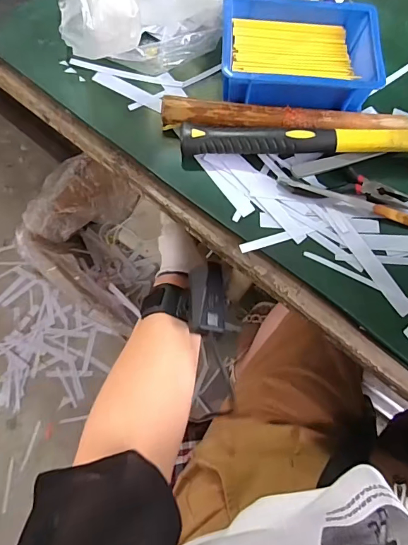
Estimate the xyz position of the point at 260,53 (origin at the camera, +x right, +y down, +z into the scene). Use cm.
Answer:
(5.4, -21.0, 35.3)

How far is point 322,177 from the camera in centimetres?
35.1

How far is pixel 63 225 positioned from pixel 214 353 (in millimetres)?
506

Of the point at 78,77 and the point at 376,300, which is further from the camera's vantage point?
the point at 78,77

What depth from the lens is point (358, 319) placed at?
0.322 meters

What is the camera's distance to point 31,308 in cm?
112.8

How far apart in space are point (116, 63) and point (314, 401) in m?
0.441

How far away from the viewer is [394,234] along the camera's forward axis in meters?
0.346

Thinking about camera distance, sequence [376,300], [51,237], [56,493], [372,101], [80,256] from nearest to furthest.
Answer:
[56,493] → [376,300] → [372,101] → [51,237] → [80,256]

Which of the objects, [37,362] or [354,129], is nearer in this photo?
[354,129]

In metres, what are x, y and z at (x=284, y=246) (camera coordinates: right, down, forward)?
(0.070, -0.024, 0.339)

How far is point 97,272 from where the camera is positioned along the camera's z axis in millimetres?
995

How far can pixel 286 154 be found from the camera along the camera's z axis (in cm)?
35.0

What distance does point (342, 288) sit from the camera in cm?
32.9

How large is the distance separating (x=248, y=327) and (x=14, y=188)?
79.1 cm

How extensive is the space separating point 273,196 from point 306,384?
0.270 m

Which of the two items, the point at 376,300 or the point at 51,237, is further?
the point at 51,237

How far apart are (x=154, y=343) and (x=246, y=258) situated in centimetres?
11.7

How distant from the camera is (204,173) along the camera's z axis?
35.2 centimetres

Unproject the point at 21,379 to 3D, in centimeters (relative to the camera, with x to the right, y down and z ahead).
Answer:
(-45.6, 26.3, 109.1)

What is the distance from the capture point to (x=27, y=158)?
121.8 centimetres

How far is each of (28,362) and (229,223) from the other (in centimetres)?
92.9

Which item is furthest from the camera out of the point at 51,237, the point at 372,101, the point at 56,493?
the point at 51,237
